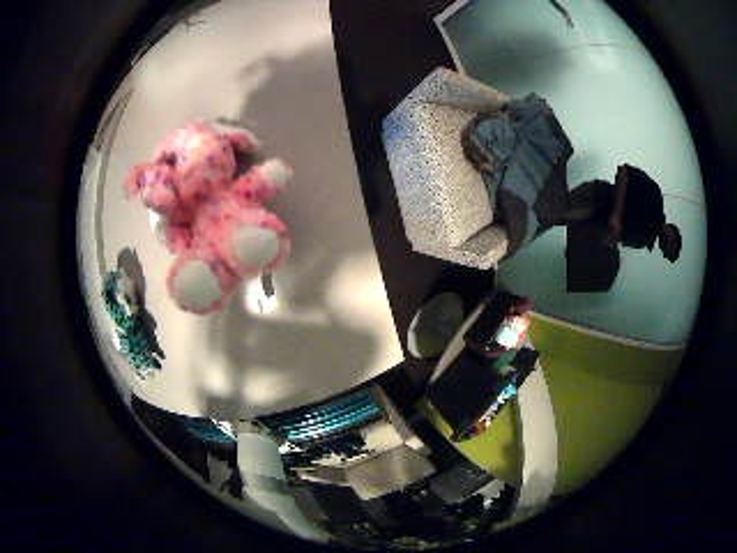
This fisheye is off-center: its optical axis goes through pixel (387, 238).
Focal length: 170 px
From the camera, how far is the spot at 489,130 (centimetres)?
approximately 62.7 cm
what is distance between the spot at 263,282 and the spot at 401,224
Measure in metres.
approximately 0.991 m
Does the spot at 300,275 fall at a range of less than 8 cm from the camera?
nope
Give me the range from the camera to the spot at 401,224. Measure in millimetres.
approximately 1111 mm
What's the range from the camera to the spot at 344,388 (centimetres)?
approximately 19.7 cm
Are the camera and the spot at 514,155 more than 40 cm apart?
yep
